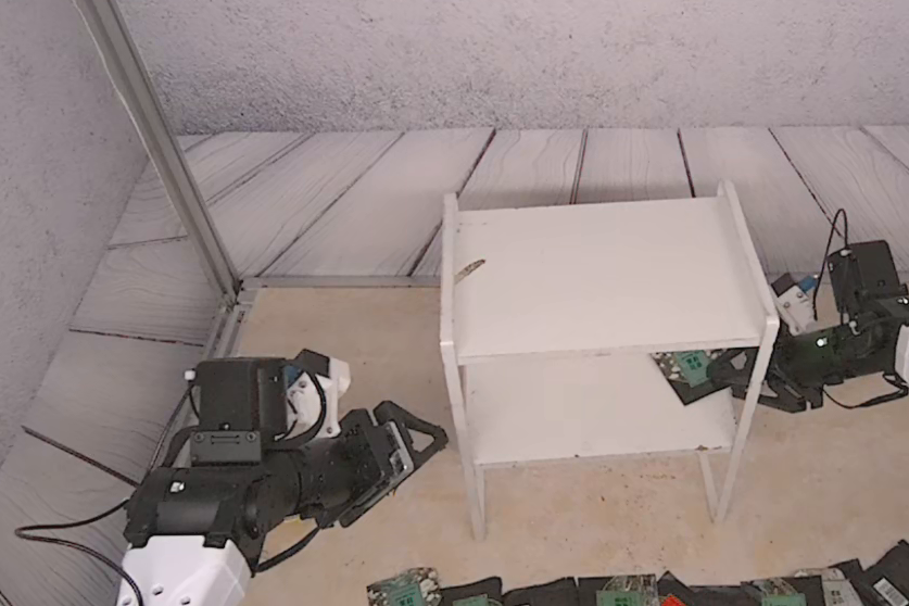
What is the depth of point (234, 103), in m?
1.051
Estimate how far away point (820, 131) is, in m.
1.090
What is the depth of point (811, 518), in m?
0.983
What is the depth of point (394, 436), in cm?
67.9
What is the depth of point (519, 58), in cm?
101.0
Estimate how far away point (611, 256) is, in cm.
80.3
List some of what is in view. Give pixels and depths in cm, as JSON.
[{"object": "green tea bag top shelf", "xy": [632, 604], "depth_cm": 90.6}, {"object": "black barcode tea bag", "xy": [907, 588], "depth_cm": 90.7}]
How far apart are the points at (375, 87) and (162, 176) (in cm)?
31.7
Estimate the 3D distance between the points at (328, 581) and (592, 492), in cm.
32.4
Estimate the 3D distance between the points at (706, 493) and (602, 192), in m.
0.444
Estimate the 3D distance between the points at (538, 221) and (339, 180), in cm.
43.7
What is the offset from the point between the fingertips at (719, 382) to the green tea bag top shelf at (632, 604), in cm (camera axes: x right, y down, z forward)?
-10.1, 24.3, -3.0
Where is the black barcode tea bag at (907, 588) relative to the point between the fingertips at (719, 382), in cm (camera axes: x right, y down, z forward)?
20.3, 22.5, -2.9
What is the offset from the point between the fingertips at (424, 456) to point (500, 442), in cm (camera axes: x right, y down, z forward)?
6.2, -0.1, 10.0
